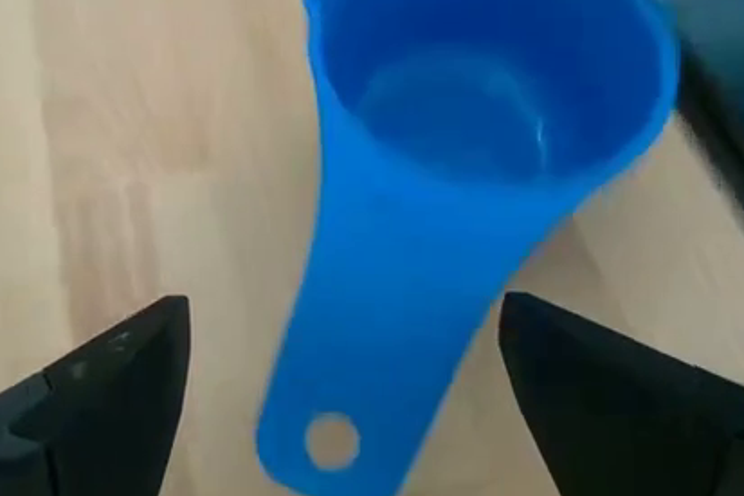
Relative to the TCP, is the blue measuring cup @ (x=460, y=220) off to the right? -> Yes.
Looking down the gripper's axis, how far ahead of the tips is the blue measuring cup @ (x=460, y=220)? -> 9 mm from the fingertips.
